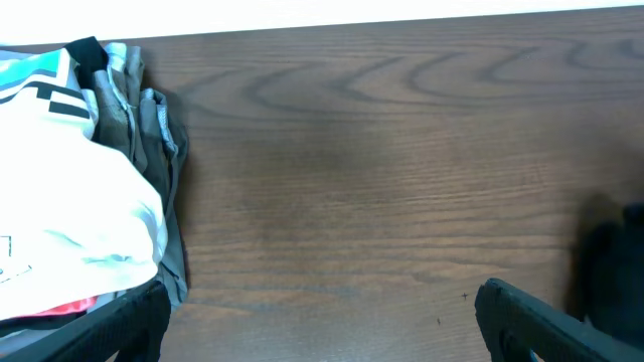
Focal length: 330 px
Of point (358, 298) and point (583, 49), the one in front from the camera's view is point (358, 298).
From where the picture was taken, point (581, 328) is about 0.067 m away.
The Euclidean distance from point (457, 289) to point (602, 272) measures 0.158 m.
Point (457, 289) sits 0.335 m from the camera.
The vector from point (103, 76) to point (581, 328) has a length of 0.365 m.
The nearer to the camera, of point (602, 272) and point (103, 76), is point (103, 76).
